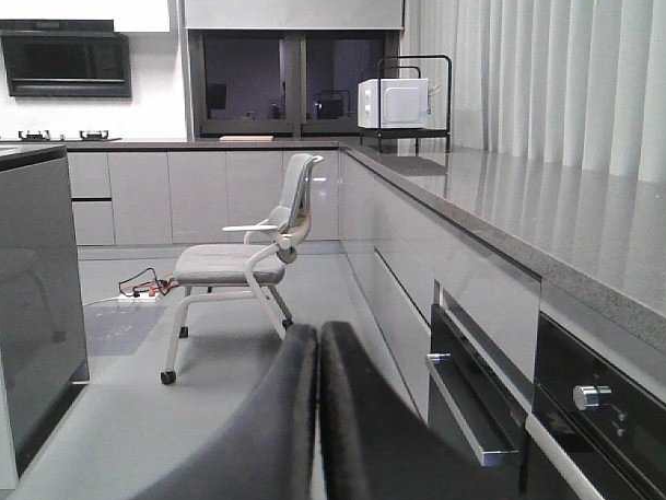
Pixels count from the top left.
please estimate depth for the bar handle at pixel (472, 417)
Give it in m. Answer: 1.18 m
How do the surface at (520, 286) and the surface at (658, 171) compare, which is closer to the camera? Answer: The surface at (520, 286)
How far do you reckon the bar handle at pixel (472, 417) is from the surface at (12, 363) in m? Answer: 1.25 m
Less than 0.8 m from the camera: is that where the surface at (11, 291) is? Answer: Nope
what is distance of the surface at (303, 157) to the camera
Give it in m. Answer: 2.26 m
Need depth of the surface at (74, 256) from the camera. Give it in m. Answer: 2.03 m
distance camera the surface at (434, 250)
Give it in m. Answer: 1.44 m
